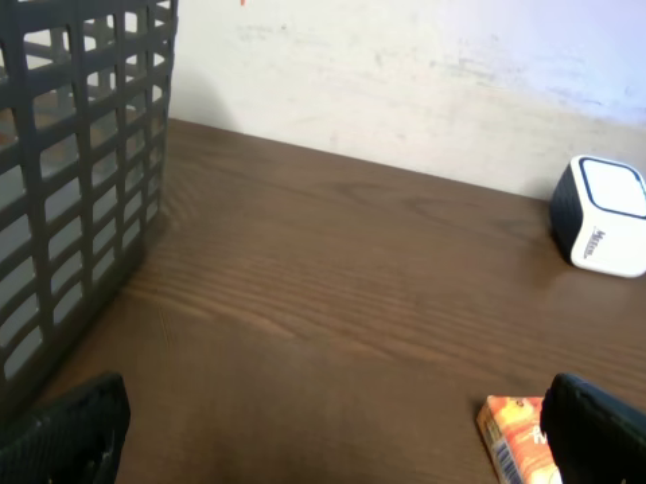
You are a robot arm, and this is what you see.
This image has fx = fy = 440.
- Between the spot at pixel (304, 43) and the orange box seen at (521, 440), how far is it? Write n/a for anything that's not in the picture.
- ~48.6 cm.
- What's the camera depth reading for the spot at pixel (202, 425)?
- ~25.5 cm.
